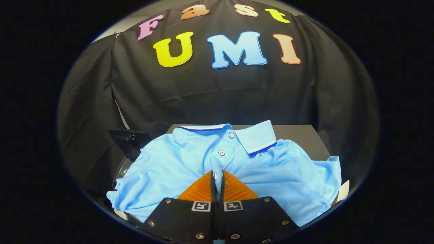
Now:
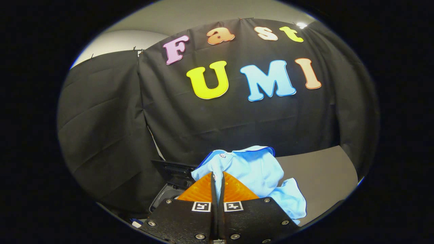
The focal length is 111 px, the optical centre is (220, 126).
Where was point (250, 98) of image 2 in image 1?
[214, 65]
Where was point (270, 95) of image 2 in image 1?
[236, 62]
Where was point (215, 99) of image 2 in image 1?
[178, 66]
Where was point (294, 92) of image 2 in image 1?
[265, 62]
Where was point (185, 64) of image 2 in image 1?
[154, 38]
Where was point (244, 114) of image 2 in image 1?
[206, 82]
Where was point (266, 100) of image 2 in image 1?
[231, 68]
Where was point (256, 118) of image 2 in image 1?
[219, 86]
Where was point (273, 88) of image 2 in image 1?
[240, 56]
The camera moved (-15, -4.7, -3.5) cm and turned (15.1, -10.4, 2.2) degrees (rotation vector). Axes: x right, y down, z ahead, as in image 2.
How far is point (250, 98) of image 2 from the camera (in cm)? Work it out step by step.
Same point in image 1: (214, 65)
Lens distortion: too large to triangulate
Depth by eye ≈ 75.7 cm
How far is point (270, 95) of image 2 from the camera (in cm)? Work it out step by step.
Same point in image 1: (236, 62)
Lens distortion: too large to triangulate
Depth by eye ≈ 70.0 cm
